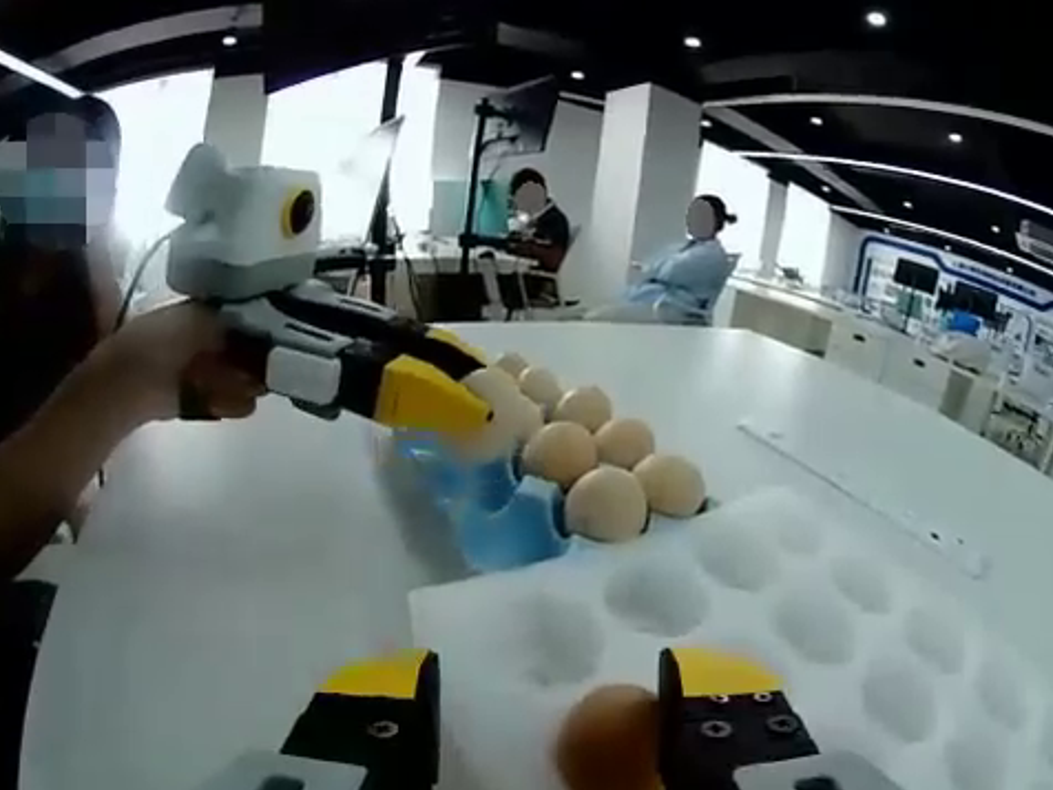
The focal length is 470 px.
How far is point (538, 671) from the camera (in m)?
0.141
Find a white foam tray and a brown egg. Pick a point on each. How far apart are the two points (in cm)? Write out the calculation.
White foam tray: at (897, 678), depth: about 13.6 cm
Brown egg: at (675, 485), depth: about 23.9 cm
Difference in the image plane: about 11.1 cm
Depth difference = 23.9 - 13.6 = 10.3 cm
Total distance = sqrt(difference in the image plane^2 + depth difference^2) = sqrt(11.1^2 + 10.3^2) = 15.1 cm
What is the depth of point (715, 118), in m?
4.378
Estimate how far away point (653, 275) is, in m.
2.172
